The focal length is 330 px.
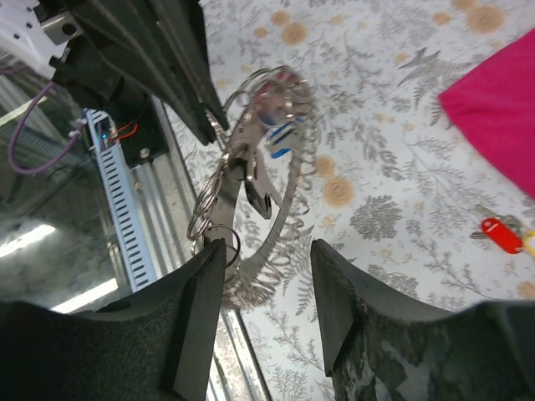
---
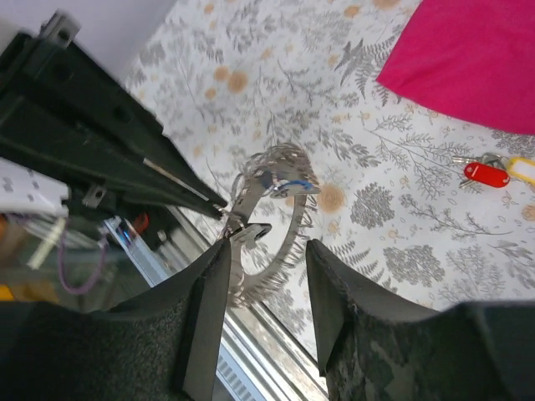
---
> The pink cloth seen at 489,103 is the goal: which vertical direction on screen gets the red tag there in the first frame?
Up.
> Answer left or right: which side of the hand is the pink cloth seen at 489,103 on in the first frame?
Right.
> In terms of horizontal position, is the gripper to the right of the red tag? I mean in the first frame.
No.
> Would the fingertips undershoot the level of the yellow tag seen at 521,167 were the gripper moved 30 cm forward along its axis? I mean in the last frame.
No.
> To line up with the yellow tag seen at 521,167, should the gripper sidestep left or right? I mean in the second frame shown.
Right.
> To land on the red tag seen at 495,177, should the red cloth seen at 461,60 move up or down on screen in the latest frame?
Down.
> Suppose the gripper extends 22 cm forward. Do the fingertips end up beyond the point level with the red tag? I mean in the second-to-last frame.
Yes.
